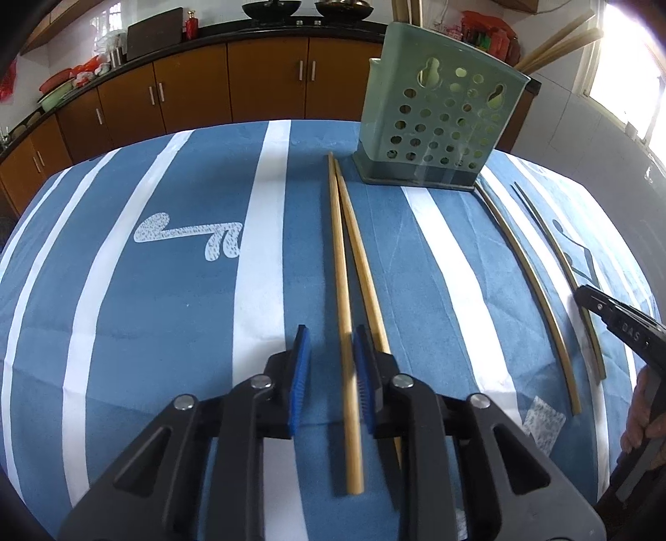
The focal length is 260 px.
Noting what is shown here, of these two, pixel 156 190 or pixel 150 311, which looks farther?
pixel 156 190

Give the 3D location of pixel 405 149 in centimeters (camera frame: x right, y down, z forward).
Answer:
(6.2, -10.3, 19.2)

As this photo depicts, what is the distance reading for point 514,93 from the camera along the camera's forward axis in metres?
0.14

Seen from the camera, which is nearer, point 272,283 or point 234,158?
point 272,283

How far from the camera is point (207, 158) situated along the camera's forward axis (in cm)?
22.6

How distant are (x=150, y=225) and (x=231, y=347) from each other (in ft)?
0.43

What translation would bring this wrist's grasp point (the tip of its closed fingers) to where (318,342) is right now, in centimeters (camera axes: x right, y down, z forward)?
(-0.7, 0.2, -0.1)

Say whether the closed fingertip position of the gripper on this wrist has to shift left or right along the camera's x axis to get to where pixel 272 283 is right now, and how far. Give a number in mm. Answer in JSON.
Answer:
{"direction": "left", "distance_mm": 35}

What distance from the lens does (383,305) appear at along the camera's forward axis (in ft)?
0.48

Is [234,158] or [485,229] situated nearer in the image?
[485,229]

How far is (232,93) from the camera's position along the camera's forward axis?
95.3 centimetres

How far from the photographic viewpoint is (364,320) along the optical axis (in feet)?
0.46

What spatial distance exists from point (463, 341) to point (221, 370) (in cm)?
13.7

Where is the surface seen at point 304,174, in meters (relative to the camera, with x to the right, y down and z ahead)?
(-0.025, -0.087, 0.217)

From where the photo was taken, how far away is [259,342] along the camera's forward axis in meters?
0.13

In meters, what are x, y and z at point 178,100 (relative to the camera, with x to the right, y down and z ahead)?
(-0.761, -0.851, 0.884)

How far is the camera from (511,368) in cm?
12.6

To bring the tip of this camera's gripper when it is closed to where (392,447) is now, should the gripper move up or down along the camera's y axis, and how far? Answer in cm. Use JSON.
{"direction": "down", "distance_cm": 5.0}

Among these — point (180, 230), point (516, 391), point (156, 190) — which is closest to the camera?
point (516, 391)

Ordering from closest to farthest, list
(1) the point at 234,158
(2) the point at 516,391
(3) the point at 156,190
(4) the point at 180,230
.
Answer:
(2) the point at 516,391, (4) the point at 180,230, (3) the point at 156,190, (1) the point at 234,158

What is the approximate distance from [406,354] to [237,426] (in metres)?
0.10

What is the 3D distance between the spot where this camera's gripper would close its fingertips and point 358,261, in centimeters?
5.3

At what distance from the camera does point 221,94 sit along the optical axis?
36.99 inches

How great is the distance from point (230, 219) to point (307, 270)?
0.07 metres

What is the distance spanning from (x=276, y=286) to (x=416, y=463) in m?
0.12

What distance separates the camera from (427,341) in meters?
0.14

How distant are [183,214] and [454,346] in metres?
0.21
